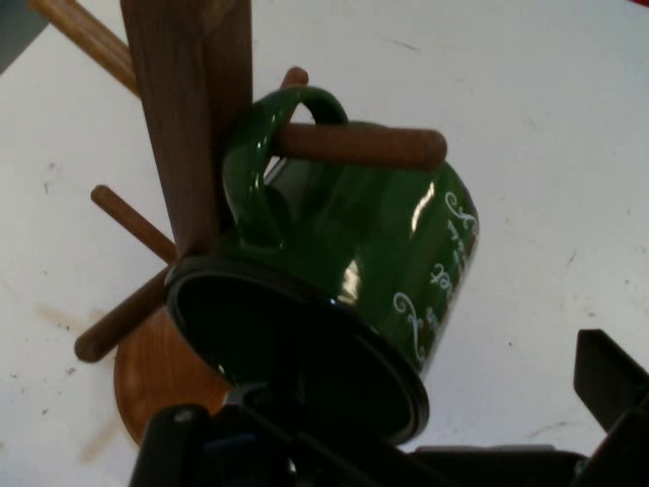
depth from camera for point (x=493, y=441)
Tell me briefly.
=> Maybe 16.1 in.
So how far away from us is point (x=516, y=255) in this picture? Answer in a sentence.
=> The camera is 18.6 in from point (x=516, y=255).
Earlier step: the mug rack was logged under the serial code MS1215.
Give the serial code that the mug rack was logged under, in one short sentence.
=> The mug rack was logged under the serial code MS1215.
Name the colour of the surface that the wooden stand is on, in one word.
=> White
So is the green mug @ (x=375, y=255) further from the camera than 16 in, would you say? Yes or no?
=> No
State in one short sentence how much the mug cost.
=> I can't tell the mug's price from a photo.
How far does the camera sit from the peg @ (x=355, y=145)? Tell me briefly.
=> 5.9 in or so.
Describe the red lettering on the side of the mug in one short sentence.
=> The lettering on the mug is white, not red.
